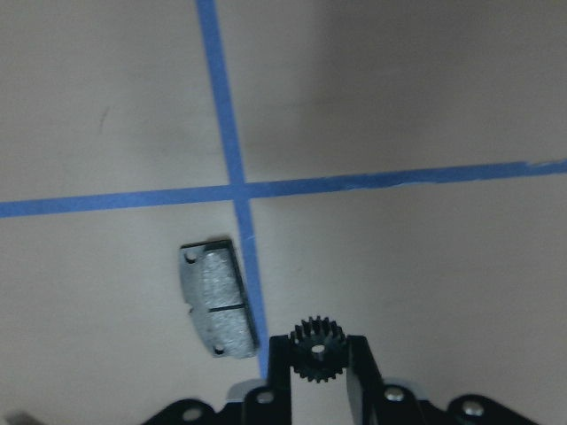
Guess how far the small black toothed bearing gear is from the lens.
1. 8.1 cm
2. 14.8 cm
2. 14.8 cm
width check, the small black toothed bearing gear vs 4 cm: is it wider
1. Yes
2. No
2. No
